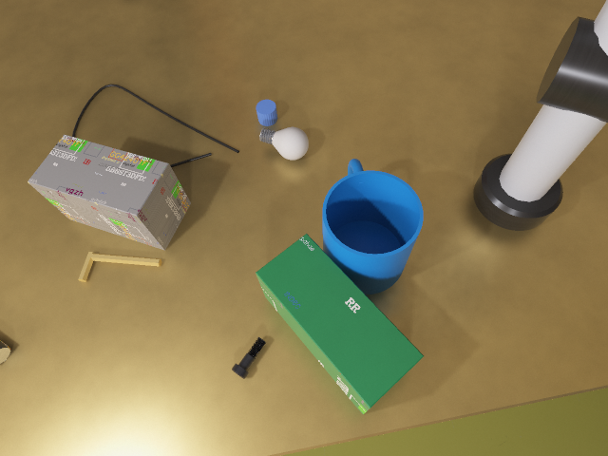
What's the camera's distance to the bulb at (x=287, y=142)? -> roughly 0.467 m
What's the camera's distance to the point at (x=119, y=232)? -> roughly 0.448 m
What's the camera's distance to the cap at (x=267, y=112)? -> roughly 0.506 m
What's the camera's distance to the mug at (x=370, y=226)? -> roughly 0.446 m
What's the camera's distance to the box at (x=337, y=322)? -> roughly 0.334 m
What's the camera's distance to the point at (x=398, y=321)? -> roughly 0.401 m
